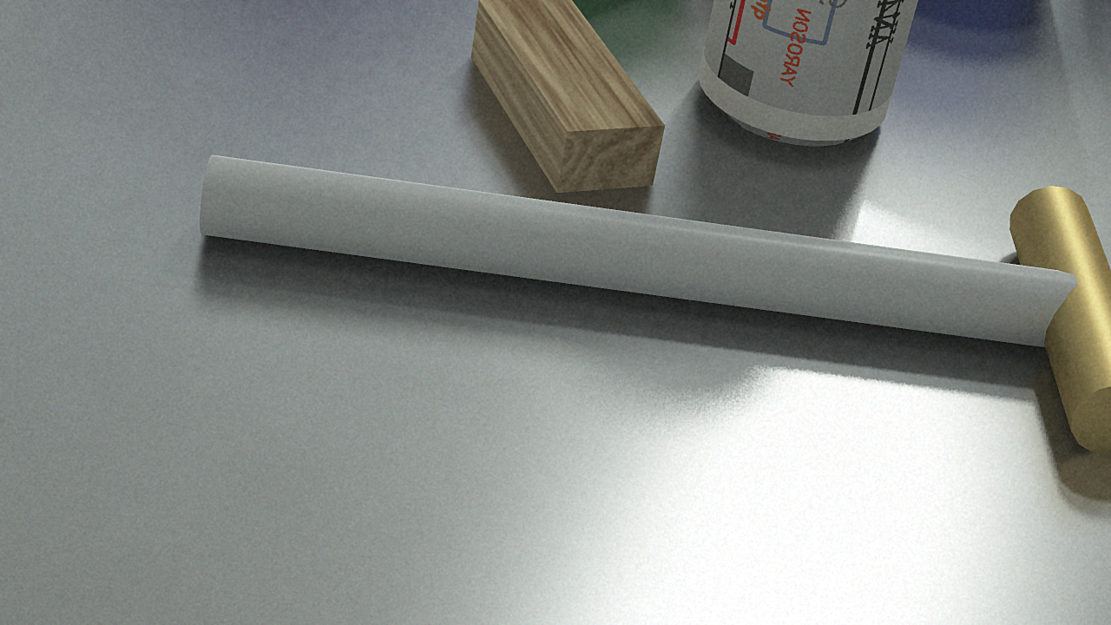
Measured point to point, the spot at pixel 807,172 and the block at 567,95 are 94 millimetres apart.
In this image, the depth of the spot at pixel 1099,33 is roughly 826 millimetres.
The block at 567,95 has a depth from the camera of 666 millimetres.
The camera is separated from the spot at pixel 807,172 by 696 millimetres.
The actual distance between the spot at pixel 9,258 and the hammer at 711,261 is close to 213 millimetres.
distance from the spot at pixel 843,31 to the spot at pixel 553,358 is roughly 176 millimetres
A straight line from the spot at pixel 1099,33 to the spot at pixel 965,329 would be 266 millimetres long.
